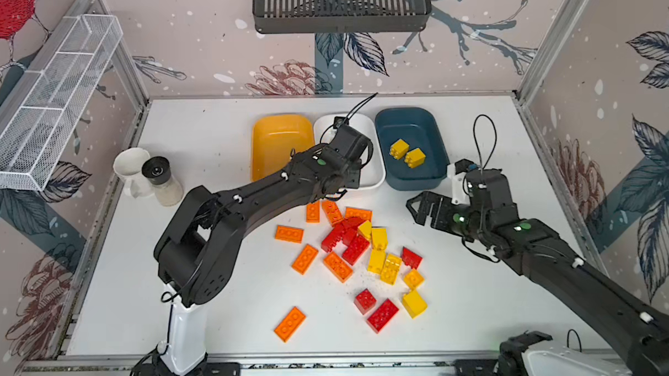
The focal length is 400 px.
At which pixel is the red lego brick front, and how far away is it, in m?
(378, 320), 0.814 m
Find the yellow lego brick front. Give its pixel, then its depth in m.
(414, 304), 0.828 m
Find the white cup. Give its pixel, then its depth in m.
(128, 162), 0.960 m
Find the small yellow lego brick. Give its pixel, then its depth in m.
(414, 278), 0.869 m
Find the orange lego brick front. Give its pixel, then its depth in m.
(292, 319), 0.816 m
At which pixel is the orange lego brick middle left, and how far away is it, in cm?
(304, 257), 90.2 cm
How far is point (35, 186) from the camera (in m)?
0.65
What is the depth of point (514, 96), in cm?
125.5
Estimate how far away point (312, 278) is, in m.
0.89
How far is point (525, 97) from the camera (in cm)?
125.4
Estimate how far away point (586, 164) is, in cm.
98.9
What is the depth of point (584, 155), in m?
0.99
